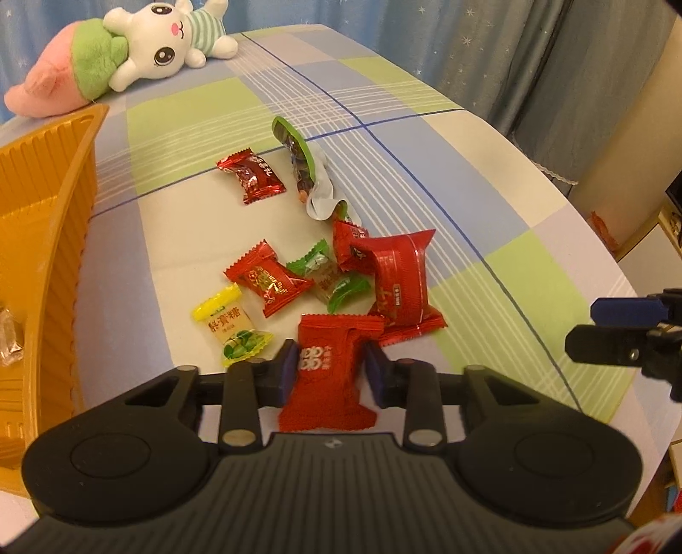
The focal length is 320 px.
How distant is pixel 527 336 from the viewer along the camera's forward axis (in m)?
0.189

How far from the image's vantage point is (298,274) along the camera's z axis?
184 mm

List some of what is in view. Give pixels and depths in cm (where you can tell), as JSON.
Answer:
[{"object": "red candy packet", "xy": [328, 375], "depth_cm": 13.7}, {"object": "orange tray", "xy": [46, 222]}, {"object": "bed", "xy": [489, 238], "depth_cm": 23.2}]

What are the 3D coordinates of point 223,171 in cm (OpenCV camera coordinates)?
(-8.9, -8.0, 24.1)

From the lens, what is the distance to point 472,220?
240mm

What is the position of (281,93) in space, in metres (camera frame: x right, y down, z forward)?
(-0.058, -0.199, 0.317)

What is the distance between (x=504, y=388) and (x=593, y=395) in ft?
0.590

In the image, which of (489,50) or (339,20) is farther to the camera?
(489,50)

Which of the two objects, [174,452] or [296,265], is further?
[296,265]

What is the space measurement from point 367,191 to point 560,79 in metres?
1.087

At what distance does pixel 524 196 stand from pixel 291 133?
226 mm

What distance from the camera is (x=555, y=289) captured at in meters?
0.212

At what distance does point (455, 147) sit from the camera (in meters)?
0.294

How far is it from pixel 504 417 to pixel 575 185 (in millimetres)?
1469

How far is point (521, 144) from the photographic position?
1041 millimetres

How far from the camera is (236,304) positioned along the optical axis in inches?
6.76

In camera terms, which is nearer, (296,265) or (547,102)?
(296,265)

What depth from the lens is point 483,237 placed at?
232 millimetres
